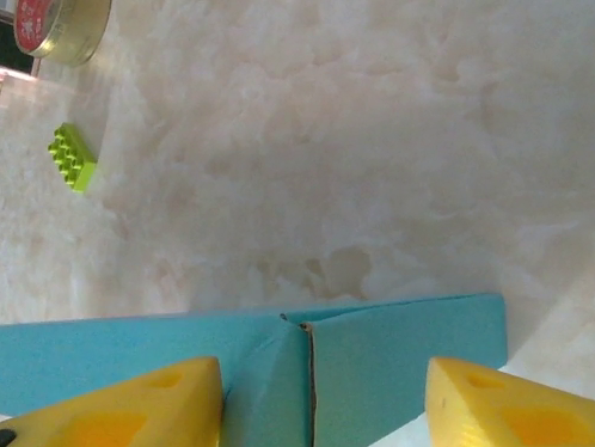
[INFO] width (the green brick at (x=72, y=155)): 3.2 cm
